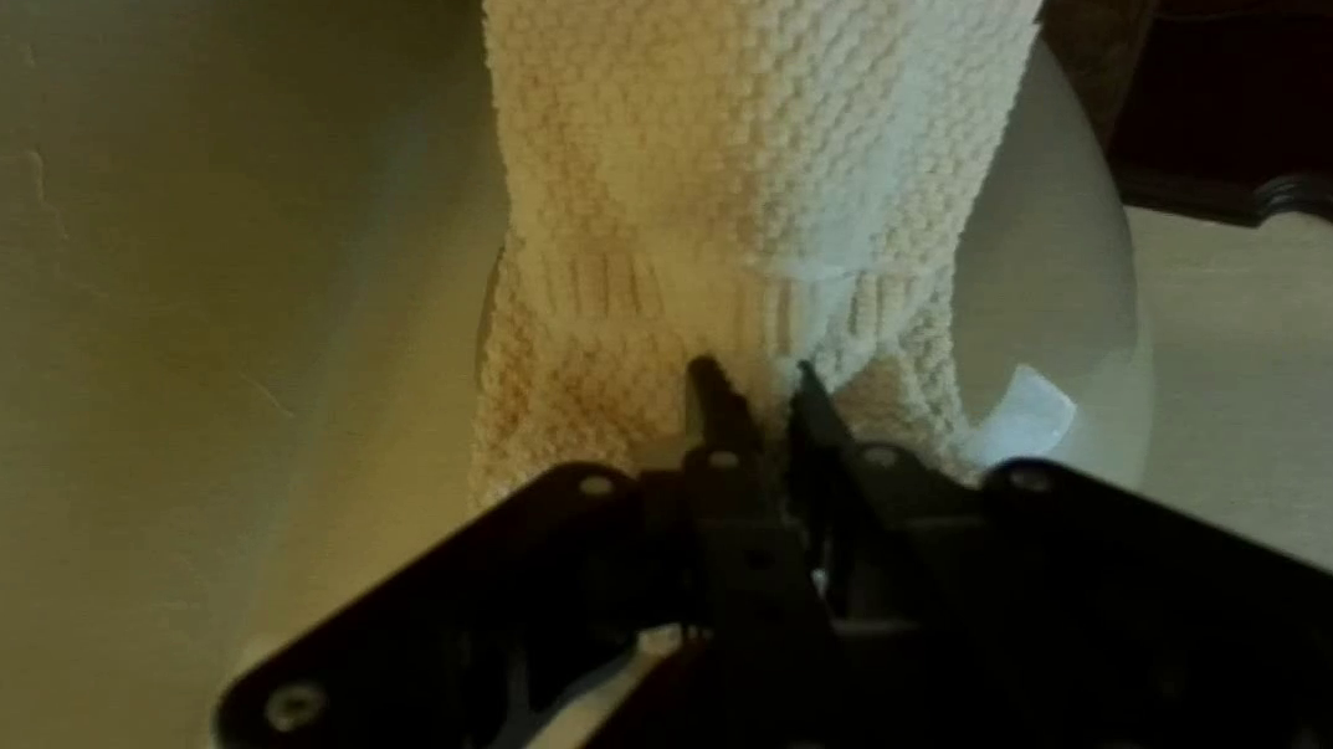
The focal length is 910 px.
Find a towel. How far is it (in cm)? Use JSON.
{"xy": [748, 104], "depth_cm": 14.6}
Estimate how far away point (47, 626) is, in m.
0.396
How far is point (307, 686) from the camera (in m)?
0.085
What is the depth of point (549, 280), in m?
0.170
